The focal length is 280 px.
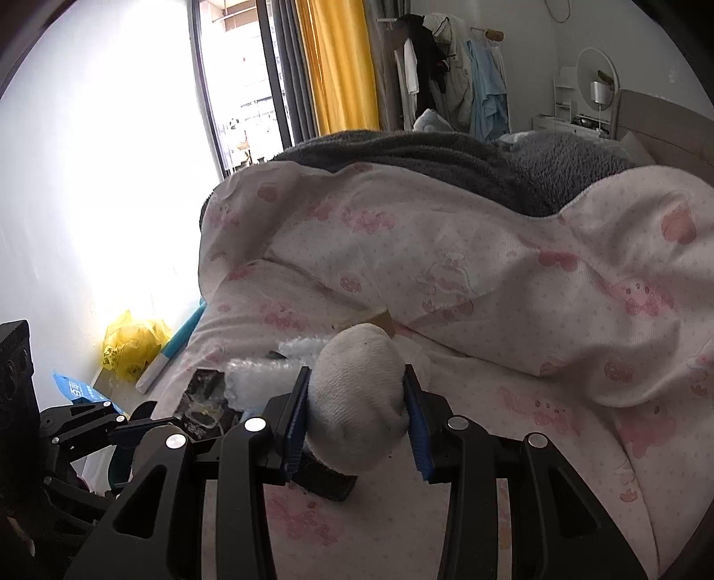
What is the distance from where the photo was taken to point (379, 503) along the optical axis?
0.133 m

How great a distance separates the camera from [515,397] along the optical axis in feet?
0.604

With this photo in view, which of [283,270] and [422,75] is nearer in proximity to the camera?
[283,270]

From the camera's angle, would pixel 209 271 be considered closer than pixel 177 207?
Yes

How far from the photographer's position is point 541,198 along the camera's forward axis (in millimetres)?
237

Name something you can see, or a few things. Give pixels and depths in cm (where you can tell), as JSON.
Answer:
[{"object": "yellow plastic bag", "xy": [130, 345], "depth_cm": 76.4}, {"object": "grey fleece blanket", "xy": [424, 156], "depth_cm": 32.2}, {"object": "blue packet", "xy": [75, 388]}, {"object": "white balled-up sock", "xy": [361, 401], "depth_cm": 8.9}]

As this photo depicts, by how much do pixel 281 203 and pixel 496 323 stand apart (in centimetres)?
30.9

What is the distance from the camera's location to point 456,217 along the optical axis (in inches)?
9.59

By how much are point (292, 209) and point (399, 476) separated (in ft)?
1.140

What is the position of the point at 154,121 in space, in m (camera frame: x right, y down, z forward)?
(-1.232, -1.097, 1.054)

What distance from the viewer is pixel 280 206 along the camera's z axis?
1.181ft

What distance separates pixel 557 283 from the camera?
171mm

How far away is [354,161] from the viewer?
1.132 ft

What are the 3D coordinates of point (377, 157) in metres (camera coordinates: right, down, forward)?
(0.030, -0.196, 0.338)

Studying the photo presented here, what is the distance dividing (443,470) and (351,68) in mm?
2057

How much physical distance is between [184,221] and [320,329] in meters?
1.719

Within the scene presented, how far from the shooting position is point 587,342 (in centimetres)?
13.8

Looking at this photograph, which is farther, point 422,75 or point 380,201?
point 422,75
